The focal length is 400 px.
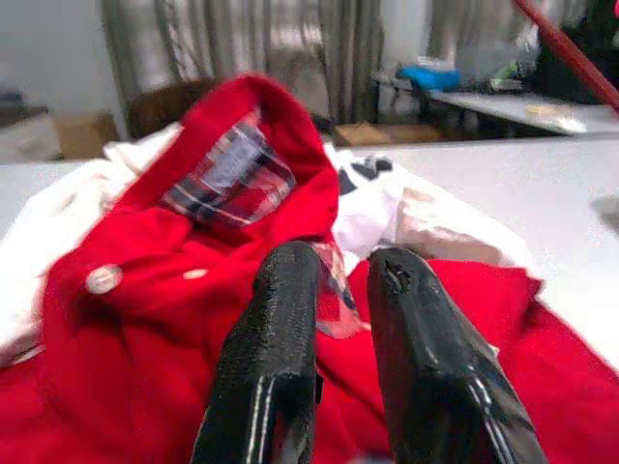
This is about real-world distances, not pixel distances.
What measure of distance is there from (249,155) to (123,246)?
128 millimetres

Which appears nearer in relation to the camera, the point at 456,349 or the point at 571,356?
the point at 456,349

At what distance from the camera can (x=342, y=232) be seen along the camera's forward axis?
332 millimetres

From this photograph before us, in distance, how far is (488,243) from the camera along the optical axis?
1.046 ft

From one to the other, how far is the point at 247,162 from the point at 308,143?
0.053 meters

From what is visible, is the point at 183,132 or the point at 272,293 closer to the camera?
the point at 272,293

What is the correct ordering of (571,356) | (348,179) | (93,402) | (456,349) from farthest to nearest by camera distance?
(348,179) → (571,356) → (93,402) → (456,349)

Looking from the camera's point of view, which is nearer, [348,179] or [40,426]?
[40,426]

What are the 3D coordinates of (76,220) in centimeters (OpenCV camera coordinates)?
(-18.5, -0.8, 30.8)

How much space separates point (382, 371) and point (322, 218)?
185 millimetres

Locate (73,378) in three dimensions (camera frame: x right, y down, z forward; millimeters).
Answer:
(-97, 60, 159)

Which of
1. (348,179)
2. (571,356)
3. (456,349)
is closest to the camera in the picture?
(456,349)

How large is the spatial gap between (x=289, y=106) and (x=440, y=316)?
282 mm

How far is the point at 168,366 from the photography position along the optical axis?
0.159 metres

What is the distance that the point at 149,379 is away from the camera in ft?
0.514

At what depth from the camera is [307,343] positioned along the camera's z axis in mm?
63

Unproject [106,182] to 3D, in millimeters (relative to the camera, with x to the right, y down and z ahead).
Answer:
(-186, -44, 355)

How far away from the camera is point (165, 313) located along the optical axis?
0.162 m

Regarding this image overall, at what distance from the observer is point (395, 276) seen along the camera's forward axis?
81 millimetres

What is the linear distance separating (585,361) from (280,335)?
0.244m

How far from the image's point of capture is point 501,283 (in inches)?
10.41

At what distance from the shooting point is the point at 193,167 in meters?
0.289

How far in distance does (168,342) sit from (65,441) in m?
0.054
